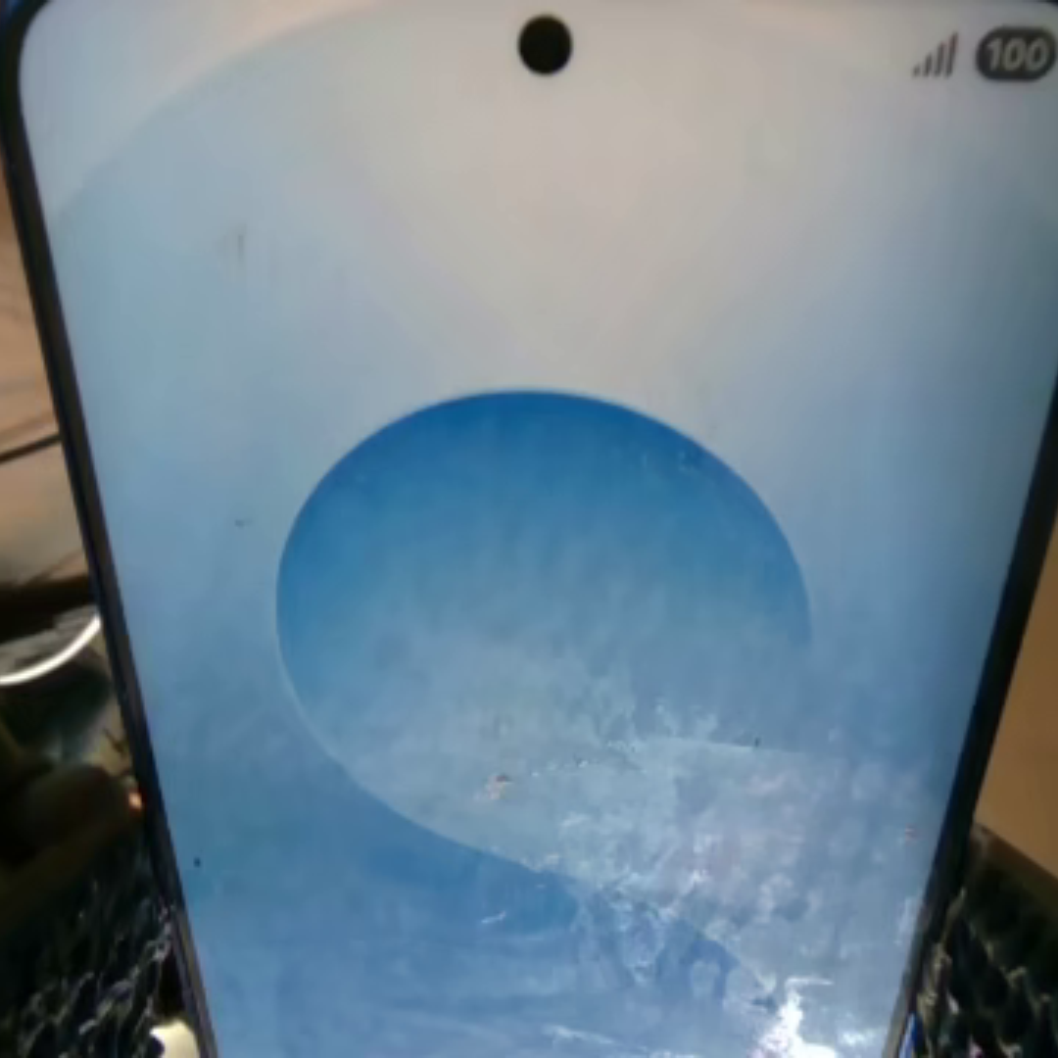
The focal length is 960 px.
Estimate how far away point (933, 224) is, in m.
0.06
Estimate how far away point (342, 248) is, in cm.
6.3
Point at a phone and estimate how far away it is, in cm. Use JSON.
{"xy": [574, 298], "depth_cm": 6.3}
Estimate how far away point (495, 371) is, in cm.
6.5
